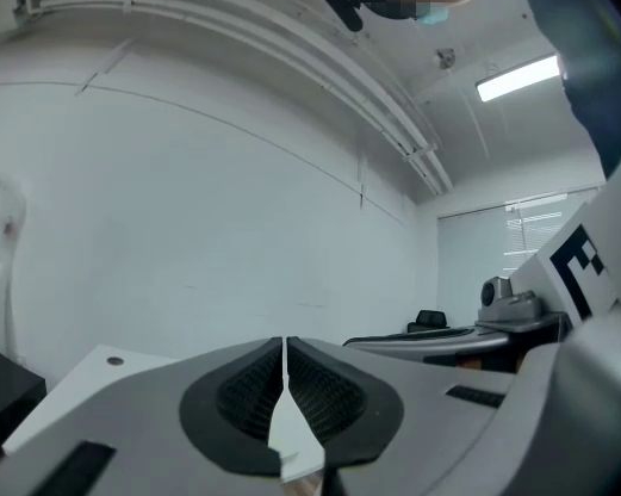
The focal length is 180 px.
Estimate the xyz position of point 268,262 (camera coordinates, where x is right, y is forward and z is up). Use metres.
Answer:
(-0.249, 1.055, -0.091)

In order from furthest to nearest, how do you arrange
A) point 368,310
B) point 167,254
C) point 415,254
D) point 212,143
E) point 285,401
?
point 415,254 → point 368,310 → point 212,143 → point 167,254 → point 285,401

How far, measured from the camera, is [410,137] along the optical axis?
4.828 feet

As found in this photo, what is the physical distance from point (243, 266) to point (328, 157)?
1137 mm

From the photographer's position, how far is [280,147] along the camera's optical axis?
1184 millimetres

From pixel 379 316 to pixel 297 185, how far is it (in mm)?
1382

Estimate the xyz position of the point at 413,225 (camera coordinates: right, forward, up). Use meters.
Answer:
(1.328, 2.210, 0.280)

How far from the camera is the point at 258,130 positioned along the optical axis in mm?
1091

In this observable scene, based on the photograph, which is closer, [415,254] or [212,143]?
[212,143]

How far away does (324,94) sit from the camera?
157.5 cm

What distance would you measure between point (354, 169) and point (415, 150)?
676 mm

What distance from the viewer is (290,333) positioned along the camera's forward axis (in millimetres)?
1082

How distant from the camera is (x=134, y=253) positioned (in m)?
0.627

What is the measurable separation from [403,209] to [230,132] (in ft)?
6.576

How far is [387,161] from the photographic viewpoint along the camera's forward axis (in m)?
2.055

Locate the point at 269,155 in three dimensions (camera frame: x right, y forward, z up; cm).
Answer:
(-26.5, 112.8, 63.7)

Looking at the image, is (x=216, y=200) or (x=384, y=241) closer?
(x=216, y=200)

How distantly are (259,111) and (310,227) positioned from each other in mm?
956

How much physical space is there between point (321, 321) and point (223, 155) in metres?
1.278

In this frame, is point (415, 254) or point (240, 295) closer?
point (240, 295)

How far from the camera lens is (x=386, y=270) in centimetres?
175.0

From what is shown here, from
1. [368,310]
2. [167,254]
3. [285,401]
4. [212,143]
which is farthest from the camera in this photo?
[368,310]

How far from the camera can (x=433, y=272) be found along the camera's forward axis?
2.005 metres
